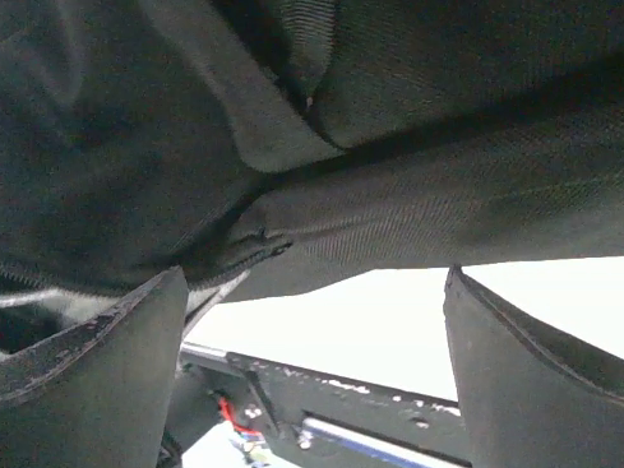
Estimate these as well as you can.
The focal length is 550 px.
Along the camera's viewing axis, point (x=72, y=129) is 22.0 cm out.
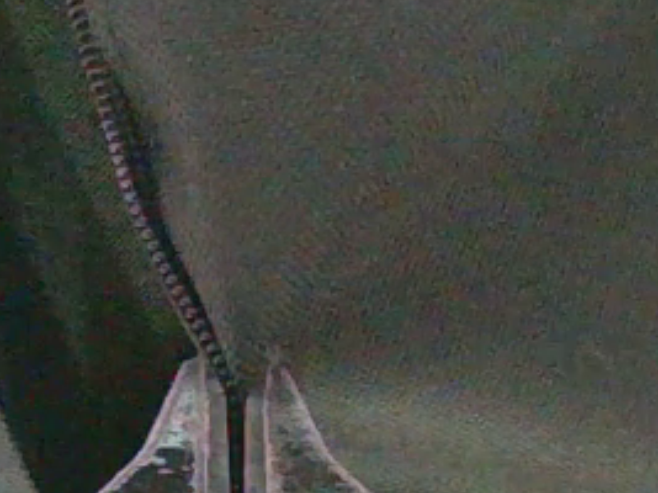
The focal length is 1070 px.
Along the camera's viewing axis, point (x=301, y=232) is 19.7 cm out.
